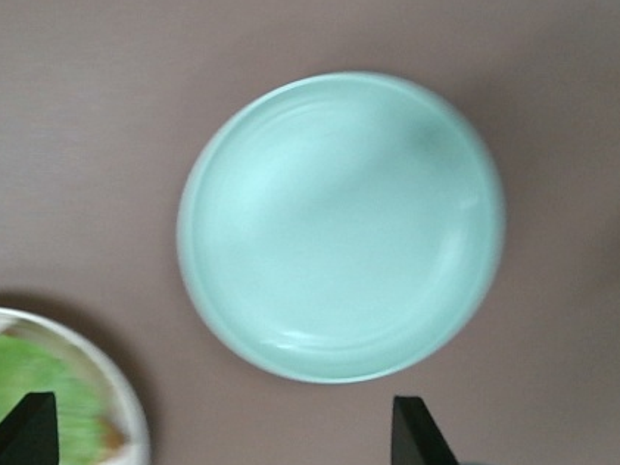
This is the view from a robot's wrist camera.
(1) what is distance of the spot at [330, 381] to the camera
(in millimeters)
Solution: 383
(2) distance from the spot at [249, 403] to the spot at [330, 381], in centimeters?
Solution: 6.6
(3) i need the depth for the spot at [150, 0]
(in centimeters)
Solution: 33.6
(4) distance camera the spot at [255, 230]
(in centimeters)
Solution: 37.1
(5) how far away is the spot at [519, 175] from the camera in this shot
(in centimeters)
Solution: 39.2
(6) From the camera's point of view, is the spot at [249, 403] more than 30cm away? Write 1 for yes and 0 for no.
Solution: 1
